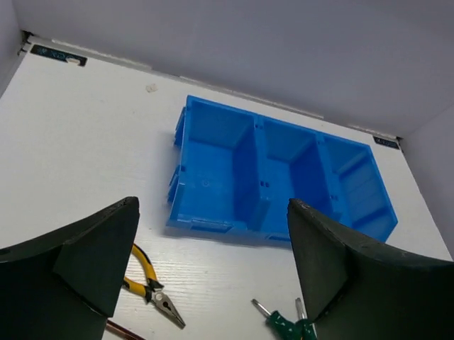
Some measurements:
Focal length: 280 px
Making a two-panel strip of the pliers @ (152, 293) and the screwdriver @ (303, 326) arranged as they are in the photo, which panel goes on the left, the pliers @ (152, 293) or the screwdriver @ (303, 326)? The pliers.
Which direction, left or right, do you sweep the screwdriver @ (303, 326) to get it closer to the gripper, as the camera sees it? Left.
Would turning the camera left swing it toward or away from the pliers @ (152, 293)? Toward.
